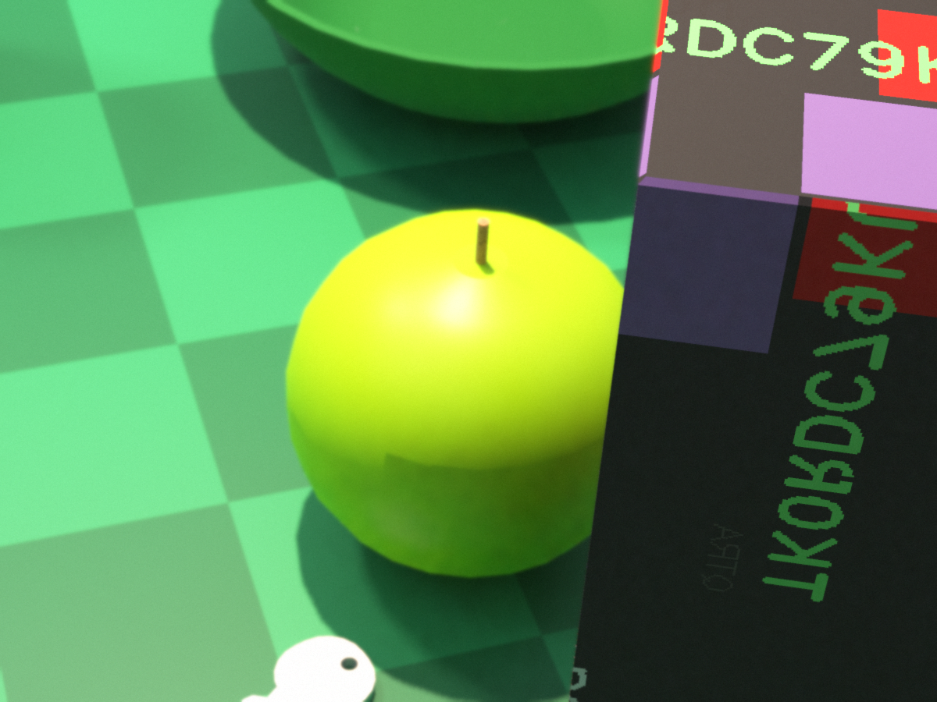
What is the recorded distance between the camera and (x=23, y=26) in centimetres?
58.9

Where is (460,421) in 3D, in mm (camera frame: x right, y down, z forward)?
(-2, 14, 390)

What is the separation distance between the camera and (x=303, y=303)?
1.650ft

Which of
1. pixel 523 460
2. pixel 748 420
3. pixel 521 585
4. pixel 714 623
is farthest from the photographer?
pixel 521 585

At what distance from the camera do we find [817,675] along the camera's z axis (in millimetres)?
298

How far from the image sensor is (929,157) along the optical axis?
9.81 inches

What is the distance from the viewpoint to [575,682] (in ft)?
1.01

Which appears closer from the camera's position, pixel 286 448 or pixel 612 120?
pixel 286 448

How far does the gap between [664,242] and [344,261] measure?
7.10 inches

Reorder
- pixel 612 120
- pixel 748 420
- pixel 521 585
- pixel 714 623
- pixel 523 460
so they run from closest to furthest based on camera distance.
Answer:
1. pixel 748 420
2. pixel 714 623
3. pixel 523 460
4. pixel 521 585
5. pixel 612 120

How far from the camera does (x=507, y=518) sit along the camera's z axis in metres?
0.40

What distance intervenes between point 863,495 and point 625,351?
1.57 inches

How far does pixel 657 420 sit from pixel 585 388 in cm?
12.8

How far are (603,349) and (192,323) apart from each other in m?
0.13

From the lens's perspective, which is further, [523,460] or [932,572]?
[523,460]

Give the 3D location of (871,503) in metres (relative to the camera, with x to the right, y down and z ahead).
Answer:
(0.055, 0.021, 0.273)

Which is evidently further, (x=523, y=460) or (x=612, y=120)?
(x=612, y=120)

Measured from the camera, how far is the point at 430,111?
54.0 cm

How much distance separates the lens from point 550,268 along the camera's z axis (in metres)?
0.41

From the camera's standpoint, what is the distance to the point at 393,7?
0.60 m

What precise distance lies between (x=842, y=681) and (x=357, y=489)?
0.13 meters

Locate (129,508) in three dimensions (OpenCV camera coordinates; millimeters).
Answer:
(-76, 35, 448)

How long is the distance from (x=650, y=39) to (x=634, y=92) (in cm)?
5.8
